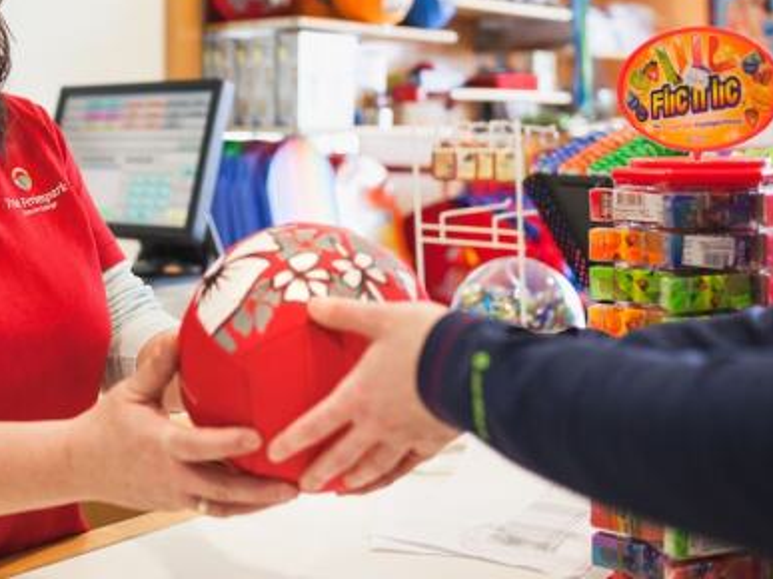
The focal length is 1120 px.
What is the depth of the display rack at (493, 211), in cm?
226.6
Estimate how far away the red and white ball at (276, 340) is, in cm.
107.4
